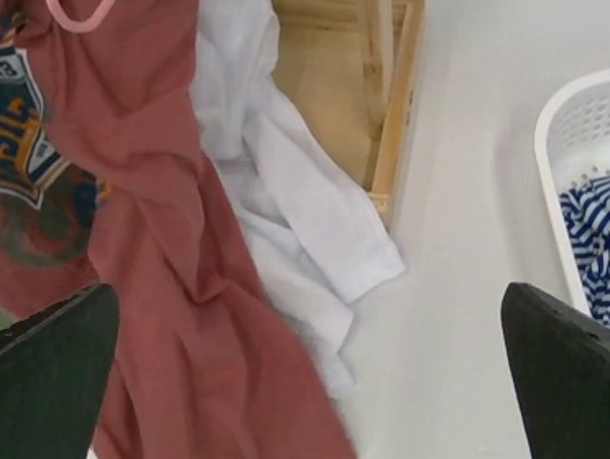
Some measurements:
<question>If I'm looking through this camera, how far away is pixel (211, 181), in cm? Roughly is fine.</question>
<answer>48</answer>
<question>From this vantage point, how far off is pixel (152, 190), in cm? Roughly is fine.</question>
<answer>42</answer>
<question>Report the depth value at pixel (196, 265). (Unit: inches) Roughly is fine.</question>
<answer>18</answer>
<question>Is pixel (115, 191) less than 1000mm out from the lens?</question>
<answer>yes</answer>
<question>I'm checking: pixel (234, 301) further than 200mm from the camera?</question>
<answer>yes</answer>
